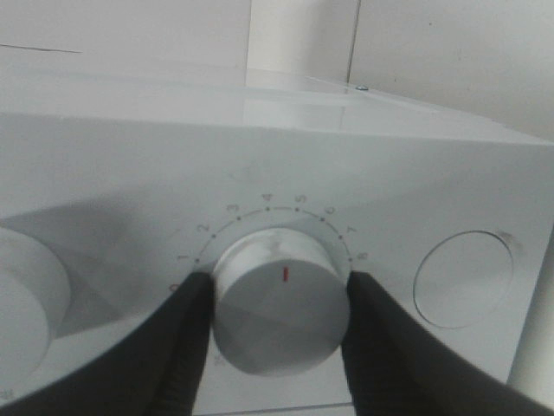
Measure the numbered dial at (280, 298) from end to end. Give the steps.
Actual span: about 3.9 cm
Endpoints: (279, 227), (282, 375)
Apparent span = sqrt((282 - 279)^2 + (375 - 227)^2) = 148 px
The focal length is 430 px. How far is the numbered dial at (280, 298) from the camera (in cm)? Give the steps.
Depth = focal length * actual span / apparent span = 430 * 3.9 / 148 = 11.3 cm
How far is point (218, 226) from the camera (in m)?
0.11
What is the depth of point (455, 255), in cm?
13.0
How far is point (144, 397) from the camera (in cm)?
6.3
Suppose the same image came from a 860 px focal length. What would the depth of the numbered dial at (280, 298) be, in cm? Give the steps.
Depth = focal length * actual span / apparent span = 860 * 3.9 / 148 = 22.7 cm
